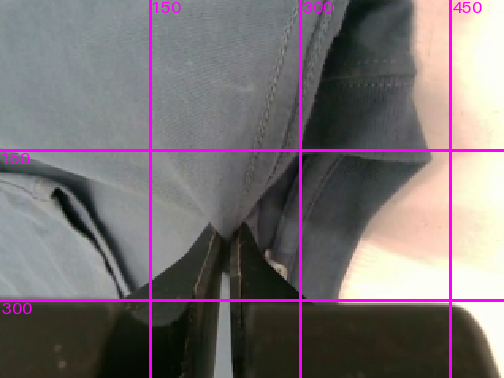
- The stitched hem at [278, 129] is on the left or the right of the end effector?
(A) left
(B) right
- B
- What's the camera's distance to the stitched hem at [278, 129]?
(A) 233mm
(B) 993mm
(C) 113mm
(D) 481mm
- C
